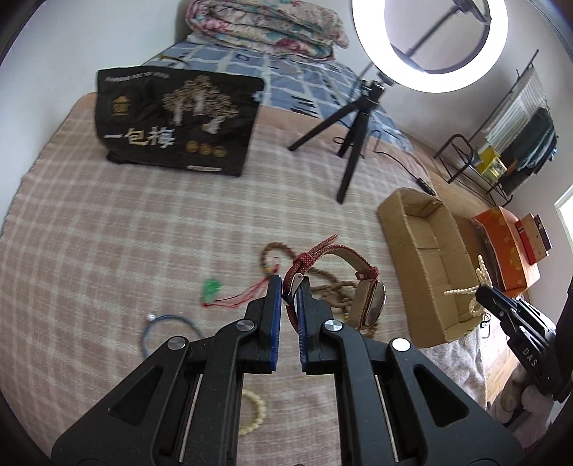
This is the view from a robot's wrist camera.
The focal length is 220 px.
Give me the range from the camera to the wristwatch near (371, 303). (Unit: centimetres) I'd say 11.7cm.
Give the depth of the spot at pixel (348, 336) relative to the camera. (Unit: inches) 2.6in, roughly.
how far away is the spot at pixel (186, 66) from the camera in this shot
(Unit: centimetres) Roughly 51.6cm from the viewpoint.
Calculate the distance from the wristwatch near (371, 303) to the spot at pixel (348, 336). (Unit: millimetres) Just about 59mm.
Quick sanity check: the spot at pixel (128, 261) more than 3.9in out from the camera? Yes
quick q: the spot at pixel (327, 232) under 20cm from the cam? No
